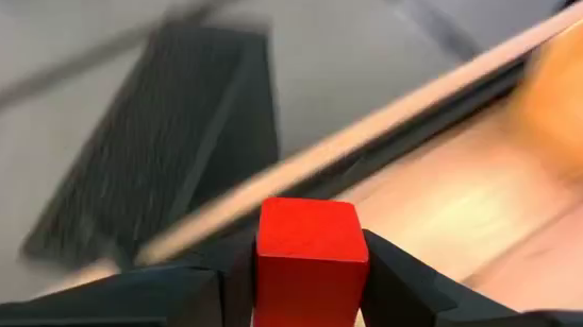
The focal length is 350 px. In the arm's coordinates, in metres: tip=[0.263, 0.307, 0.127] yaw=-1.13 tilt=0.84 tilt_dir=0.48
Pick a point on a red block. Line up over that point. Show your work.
Red block: pixel (312, 248)
Spot straight below the gripper: (303, 248)
Gap right in the picture: about 0.001 m
Gap up in the picture: about -0.006 m
Picture right, in the arm's axes = (cos(yaw), sin(yaw)) = (cos(-1.13), sin(-1.13)) = (0.427, -0.904)
Picture up, in the arm's axes = (-sin(yaw), cos(yaw)) = (0.904, 0.427)
Move = gap right * picture right + gap up * picture up = 0.001 * (0.427, -0.904) + (-0.006) * (0.904, 0.427) = (-0.005, -0.003) m
Goal = tip + move = (0.263, 0.307) + (-0.005, -0.003) = (0.258, 0.304) m
Length of the move = sqrt((-0.005)^2 + (-0.003)^2) = 0.006 m
Lined up to begin with (within 0.02 m)? 0.006 < 0.02, so yes
